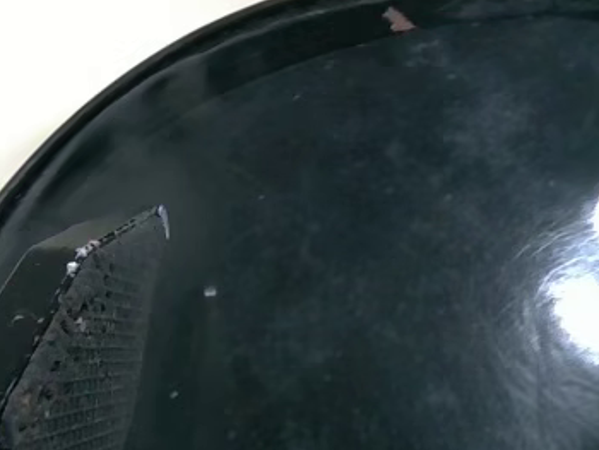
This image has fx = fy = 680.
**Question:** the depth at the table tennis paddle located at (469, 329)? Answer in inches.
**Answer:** Around 4.0 in

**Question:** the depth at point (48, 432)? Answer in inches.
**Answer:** Around 2.6 in

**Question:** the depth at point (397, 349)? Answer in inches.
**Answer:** Around 4.0 in

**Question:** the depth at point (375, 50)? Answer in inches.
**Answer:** Around 5.3 in

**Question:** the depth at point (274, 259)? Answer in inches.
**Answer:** Around 4.4 in

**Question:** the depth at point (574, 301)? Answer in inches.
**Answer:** Around 3.9 in

